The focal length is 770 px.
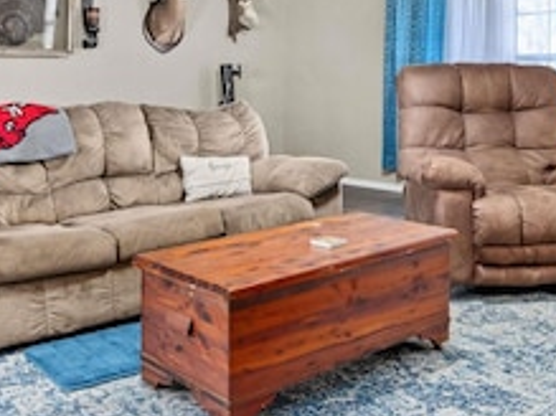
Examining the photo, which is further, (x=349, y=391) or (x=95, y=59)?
(x=95, y=59)

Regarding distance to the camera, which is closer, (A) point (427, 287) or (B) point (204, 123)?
(A) point (427, 287)

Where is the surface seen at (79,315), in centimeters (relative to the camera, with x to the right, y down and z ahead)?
(-82, 43, 321)

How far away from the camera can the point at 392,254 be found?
2.78 m

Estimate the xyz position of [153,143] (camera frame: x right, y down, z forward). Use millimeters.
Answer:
(-674, -360, 4110)

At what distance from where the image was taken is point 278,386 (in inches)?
96.8

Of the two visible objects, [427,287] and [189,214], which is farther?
[189,214]

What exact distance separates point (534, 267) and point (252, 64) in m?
4.43

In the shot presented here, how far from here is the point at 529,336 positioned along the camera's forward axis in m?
3.25

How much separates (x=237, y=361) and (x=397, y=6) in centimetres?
492

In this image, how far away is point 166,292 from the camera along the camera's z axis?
2.58 meters

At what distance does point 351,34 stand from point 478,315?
165 inches

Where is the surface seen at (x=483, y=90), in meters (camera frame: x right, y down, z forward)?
(1.22, -0.71, 4.54)

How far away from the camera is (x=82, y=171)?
3827mm

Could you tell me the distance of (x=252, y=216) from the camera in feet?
12.6

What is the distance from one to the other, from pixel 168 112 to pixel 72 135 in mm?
631

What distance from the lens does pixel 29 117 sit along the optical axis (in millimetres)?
3757

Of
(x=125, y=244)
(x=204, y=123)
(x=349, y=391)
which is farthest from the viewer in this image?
(x=204, y=123)

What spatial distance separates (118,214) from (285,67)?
4.50m

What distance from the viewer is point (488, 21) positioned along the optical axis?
5.95m

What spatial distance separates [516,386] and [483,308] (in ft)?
2.97

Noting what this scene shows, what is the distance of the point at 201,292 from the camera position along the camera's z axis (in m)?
2.41

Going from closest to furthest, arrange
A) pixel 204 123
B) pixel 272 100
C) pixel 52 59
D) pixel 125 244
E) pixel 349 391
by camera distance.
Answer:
pixel 349 391, pixel 125 244, pixel 204 123, pixel 52 59, pixel 272 100
